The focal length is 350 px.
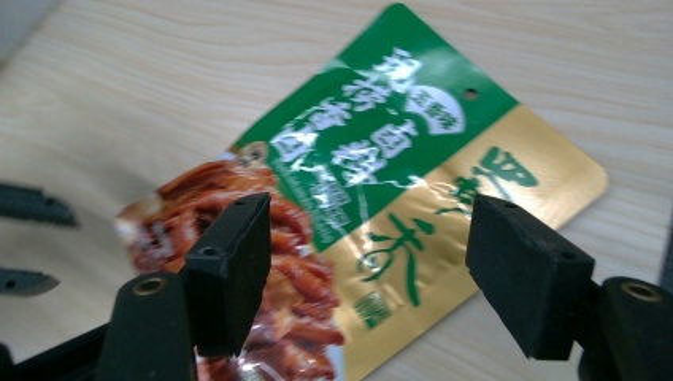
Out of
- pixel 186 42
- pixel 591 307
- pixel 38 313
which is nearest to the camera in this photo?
pixel 591 307

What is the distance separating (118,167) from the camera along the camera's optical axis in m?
0.25

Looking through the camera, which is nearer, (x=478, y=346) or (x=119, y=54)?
(x=478, y=346)

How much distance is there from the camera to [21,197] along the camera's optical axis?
15.1 cm

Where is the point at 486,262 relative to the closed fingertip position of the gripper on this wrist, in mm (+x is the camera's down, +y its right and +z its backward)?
(12, 30, 22)

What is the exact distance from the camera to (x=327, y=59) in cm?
23.6

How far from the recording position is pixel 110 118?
0.27 metres

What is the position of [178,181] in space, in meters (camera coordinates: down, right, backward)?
(-0.006, -0.102, -0.222)

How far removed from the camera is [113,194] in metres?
0.24

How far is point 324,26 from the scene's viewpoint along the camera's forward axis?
0.25 metres

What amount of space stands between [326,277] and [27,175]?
0.852ft

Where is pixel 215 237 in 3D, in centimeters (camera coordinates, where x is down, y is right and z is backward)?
(1.0, -2.7, -7.5)

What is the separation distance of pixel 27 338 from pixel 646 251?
337 millimetres

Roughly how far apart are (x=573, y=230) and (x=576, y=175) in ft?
0.09

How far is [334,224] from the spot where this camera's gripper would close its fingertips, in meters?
0.07

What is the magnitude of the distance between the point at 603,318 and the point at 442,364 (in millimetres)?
108

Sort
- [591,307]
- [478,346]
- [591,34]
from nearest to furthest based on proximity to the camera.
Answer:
[591,307], [478,346], [591,34]

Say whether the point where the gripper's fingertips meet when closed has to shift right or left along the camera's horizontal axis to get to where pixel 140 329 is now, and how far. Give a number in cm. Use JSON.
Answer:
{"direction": "left", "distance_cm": 4.0}

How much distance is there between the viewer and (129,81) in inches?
11.04

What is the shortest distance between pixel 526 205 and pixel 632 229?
0.146 feet

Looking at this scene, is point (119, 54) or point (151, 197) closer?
point (151, 197)

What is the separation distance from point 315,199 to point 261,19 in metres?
0.17

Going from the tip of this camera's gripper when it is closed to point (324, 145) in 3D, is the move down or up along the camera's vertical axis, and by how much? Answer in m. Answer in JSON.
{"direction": "up", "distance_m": 0.033}

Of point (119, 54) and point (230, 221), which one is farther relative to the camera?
point (119, 54)

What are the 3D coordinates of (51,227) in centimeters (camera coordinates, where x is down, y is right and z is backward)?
(2.6, -20.0, -24.1)

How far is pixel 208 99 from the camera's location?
0.25 meters

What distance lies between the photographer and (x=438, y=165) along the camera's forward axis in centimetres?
18.1
